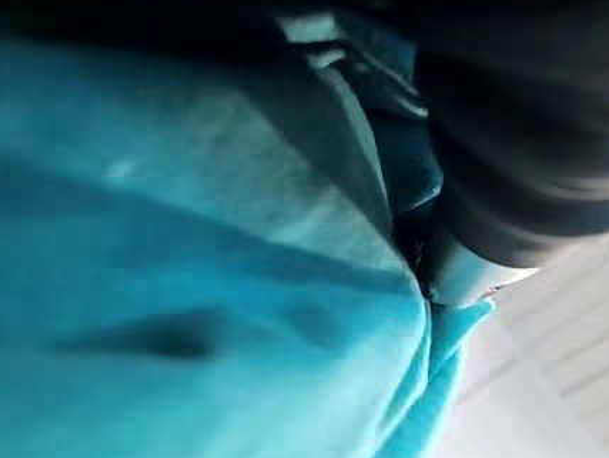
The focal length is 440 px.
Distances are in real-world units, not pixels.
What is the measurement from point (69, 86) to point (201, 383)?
5.9 cm

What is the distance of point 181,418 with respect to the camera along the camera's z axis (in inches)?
2.64

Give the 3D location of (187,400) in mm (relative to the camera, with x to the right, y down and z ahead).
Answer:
(-18, 27, 69)

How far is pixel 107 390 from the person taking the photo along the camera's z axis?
68mm

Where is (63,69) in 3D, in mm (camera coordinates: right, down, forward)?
(-43, -28, 87)

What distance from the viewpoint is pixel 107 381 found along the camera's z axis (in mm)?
70

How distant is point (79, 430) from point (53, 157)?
0.181ft

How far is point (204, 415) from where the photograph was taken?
6.8 centimetres

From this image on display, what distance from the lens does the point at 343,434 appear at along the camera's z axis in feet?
0.255

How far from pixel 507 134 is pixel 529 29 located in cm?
1.5

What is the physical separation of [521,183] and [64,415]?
0.070 m

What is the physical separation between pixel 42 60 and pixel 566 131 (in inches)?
3.37

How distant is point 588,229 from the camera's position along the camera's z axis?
0.078 m

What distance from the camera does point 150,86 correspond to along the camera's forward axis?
0.304 feet

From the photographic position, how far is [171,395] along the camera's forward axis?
0.225ft

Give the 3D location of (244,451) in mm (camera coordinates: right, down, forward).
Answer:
(-10, 35, 69)

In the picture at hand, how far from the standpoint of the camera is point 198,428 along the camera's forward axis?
0.220ft

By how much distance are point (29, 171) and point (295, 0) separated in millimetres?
61
